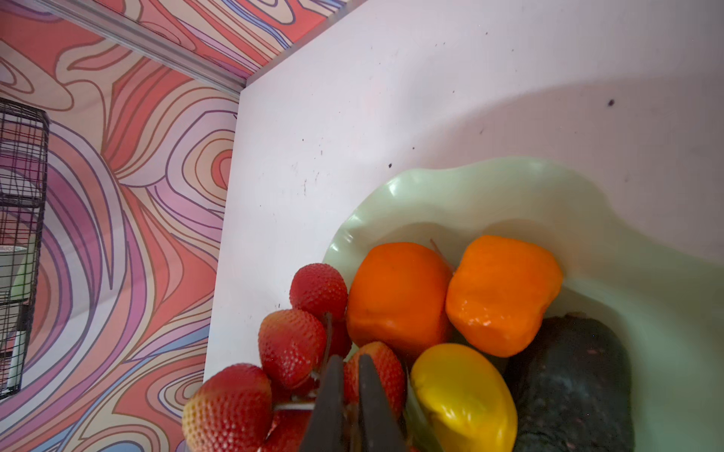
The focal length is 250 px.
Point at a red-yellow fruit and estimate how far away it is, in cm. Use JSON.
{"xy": [227, 411], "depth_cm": 10.4}
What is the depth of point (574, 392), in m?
0.107
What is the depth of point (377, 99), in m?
0.275
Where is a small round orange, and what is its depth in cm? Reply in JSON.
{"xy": [396, 308], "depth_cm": 14.0}
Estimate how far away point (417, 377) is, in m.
0.117
